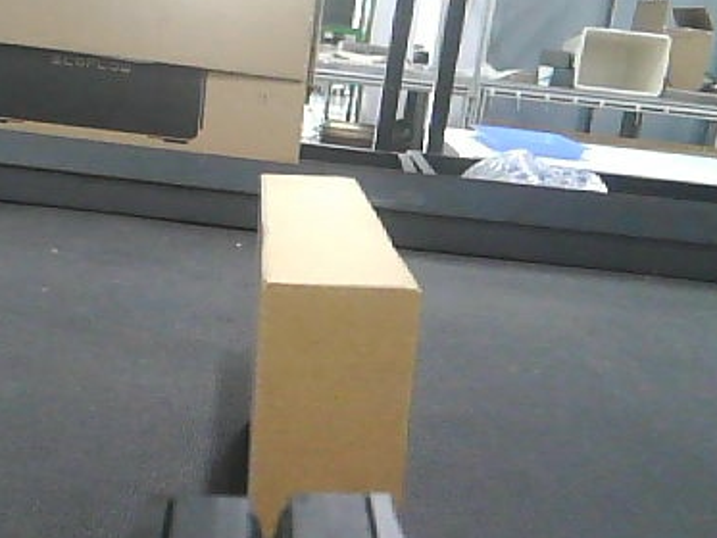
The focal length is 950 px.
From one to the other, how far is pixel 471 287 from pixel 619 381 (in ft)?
0.764

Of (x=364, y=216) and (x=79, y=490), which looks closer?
(x=364, y=216)

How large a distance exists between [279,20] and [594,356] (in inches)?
18.18

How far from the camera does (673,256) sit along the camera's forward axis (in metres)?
1.046

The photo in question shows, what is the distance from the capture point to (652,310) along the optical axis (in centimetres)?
92.5

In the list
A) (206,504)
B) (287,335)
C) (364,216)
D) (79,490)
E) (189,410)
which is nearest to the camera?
(206,504)

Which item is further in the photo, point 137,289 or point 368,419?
point 137,289

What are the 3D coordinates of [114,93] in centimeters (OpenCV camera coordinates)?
(-25.3, -18.3, 97.5)

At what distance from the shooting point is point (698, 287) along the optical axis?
1038 millimetres

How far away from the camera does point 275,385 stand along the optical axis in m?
0.289

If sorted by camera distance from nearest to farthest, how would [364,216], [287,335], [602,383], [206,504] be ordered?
[206,504] < [287,335] < [364,216] < [602,383]

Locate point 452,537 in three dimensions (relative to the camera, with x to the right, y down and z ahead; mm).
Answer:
(45, 130, 467)

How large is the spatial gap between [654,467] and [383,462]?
32.6cm

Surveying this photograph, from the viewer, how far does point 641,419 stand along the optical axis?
0.649 meters

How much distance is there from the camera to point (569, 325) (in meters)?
0.839

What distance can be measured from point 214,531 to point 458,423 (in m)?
0.505

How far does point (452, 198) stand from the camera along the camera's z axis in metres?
1.013

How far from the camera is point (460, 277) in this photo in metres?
0.951

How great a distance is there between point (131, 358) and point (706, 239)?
0.670m

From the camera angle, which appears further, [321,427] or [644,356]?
[644,356]

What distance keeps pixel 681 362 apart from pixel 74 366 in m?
0.472

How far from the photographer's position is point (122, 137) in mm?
988

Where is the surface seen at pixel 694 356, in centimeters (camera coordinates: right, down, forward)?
(26.6, 7.0, 79.7)
